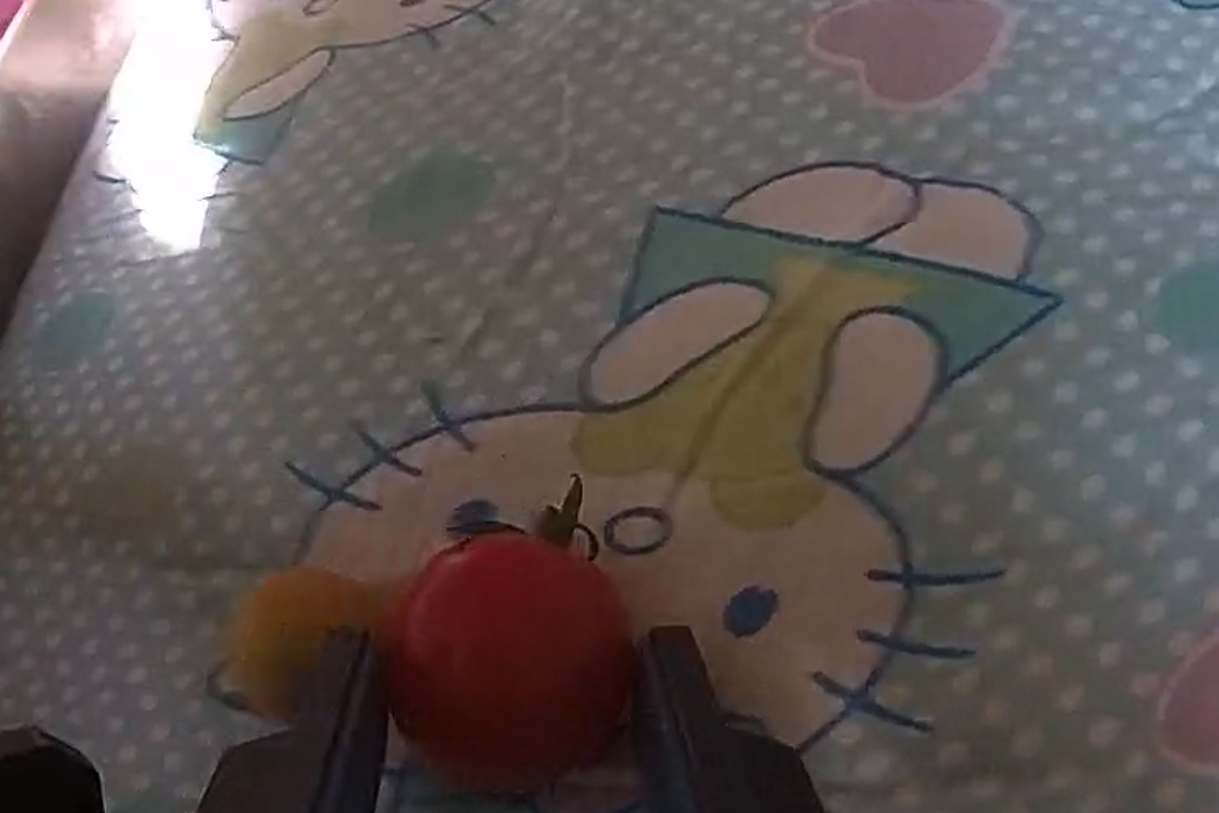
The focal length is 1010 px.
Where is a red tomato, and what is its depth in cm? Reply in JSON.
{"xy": [511, 645], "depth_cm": 11.4}
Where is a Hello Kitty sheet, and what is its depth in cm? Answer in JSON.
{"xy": [1111, 107], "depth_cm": 13.5}
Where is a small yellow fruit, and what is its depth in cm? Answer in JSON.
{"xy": [293, 609], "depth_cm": 13.4}
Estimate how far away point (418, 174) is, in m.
0.183
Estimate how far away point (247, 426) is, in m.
0.168
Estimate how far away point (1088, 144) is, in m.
0.134
